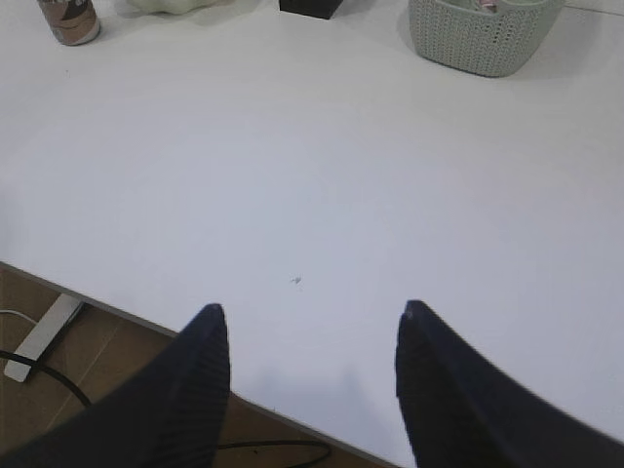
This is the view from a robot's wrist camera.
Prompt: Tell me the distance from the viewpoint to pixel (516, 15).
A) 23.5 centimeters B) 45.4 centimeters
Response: B)

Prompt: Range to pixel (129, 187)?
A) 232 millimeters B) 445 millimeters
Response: B)

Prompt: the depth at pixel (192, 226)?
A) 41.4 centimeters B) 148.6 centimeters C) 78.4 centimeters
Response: A)

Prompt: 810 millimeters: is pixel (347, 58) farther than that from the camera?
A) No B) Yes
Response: A)

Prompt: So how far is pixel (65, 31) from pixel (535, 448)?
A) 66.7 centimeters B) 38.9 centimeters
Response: A)

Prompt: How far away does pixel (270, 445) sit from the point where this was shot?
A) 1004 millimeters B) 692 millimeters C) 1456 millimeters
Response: A)

